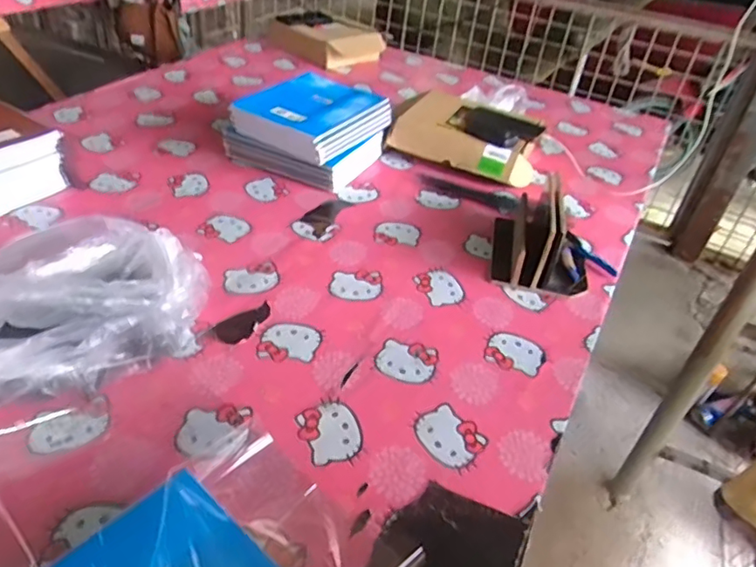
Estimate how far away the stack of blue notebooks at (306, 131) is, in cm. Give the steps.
Endpoints: (231, 103), (382, 152)
Physical size ≈ 32.1 cm
Size in pixels = √((382 - 231)² + (152 - 103)²) = 159 px
Focal length ≈ 570 px
Depth = focal length · physical size / size in pixels = 570 · 32.1 / 159 = 115.1 cm
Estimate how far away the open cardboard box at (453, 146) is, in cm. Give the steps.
Endpoints: (391, 128), (534, 172)
Physical size ≈ 32.4 cm
Size in pixels = √((534 - 391)² + (172 - 128)²) = 150 px
Depth = focal length · physical size / size in pixels = 570 · 32.4 / 150 = 123.1 cm
